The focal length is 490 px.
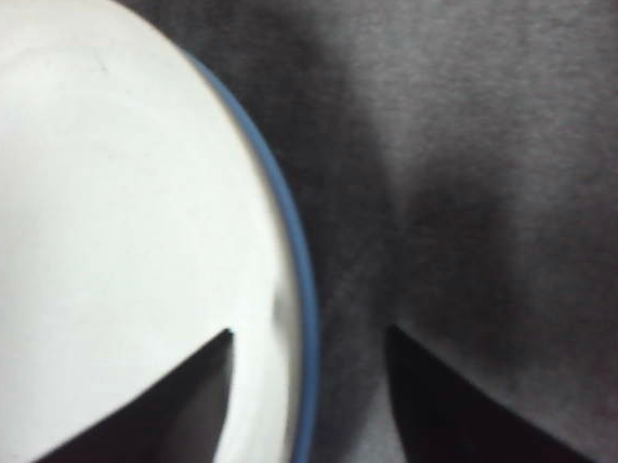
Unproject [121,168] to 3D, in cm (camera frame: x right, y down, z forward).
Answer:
(-6.1, -2.1, 15.9)

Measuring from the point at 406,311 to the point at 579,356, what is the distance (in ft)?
0.13

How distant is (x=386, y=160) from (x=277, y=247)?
3.7cm

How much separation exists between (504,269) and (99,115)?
0.13m

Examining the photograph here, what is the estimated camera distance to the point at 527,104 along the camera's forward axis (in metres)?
0.12

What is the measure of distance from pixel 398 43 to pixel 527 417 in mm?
97

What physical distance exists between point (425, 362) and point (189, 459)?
0.05 meters

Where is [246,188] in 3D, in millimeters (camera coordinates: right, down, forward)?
(-17, -11, 129)

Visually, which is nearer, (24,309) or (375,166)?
(375,166)

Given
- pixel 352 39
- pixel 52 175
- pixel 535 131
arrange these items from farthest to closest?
1. pixel 52 175
2. pixel 352 39
3. pixel 535 131

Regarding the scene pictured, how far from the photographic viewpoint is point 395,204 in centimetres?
12.8

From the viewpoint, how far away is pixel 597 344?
4.25 inches

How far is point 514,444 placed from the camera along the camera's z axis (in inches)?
2.87

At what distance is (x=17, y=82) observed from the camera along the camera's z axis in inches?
6.77

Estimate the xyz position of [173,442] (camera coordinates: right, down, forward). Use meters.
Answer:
(-0.023, 0.036, 0.083)

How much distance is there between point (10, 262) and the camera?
0.19 meters

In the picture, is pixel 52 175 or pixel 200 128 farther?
pixel 52 175

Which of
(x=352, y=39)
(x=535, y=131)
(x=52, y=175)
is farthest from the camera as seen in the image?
(x=52, y=175)

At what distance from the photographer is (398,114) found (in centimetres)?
12.8

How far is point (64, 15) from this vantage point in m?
0.15

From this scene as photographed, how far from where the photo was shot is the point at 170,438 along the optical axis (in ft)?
0.27

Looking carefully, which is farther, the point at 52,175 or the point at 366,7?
the point at 52,175
